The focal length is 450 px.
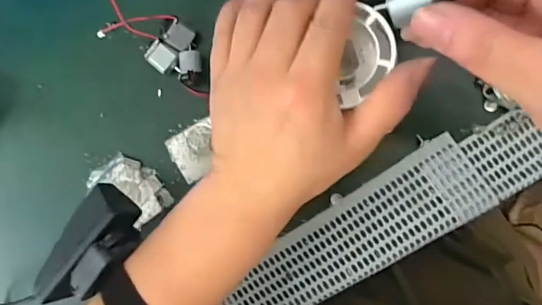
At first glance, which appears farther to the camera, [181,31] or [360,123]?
[181,31]

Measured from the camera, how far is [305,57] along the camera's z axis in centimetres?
20.6

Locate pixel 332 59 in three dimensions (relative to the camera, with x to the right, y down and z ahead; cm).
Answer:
(2.8, -4.3, 20.6)

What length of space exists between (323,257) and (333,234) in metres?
0.017

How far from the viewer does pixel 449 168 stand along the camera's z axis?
0.310 m

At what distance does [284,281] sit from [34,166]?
20.8 centimetres

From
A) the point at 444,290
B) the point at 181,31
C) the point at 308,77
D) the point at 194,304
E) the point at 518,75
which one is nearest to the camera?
the point at 518,75

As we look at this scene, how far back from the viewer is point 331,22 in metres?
0.205

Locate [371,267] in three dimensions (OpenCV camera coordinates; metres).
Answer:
(0.066, 0.075, 0.315)

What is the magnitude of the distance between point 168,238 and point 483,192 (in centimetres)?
20.4

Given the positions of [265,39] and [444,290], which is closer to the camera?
[265,39]

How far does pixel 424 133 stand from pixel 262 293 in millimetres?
156

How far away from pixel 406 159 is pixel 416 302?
10.9 centimetres

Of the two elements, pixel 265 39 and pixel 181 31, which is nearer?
pixel 265 39

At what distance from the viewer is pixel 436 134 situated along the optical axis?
12.24 inches

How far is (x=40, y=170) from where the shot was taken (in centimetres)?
33.6

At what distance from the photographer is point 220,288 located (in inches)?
9.60

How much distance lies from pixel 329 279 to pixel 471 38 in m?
0.205

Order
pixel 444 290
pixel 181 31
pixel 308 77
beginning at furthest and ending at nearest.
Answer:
pixel 444 290 > pixel 181 31 > pixel 308 77

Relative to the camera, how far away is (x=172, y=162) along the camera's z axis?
1.066 ft

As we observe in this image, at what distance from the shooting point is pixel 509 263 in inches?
17.43

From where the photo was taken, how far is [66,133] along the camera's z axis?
331 mm

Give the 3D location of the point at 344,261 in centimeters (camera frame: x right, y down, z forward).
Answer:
(4.9, 7.2, 31.7)
